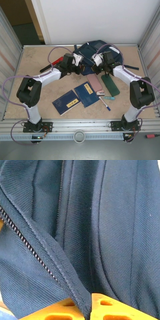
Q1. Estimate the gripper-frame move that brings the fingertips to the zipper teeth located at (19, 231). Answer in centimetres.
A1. Left 3.0 centimetres / up 3.9 centimetres / forward 0.3 centimetres

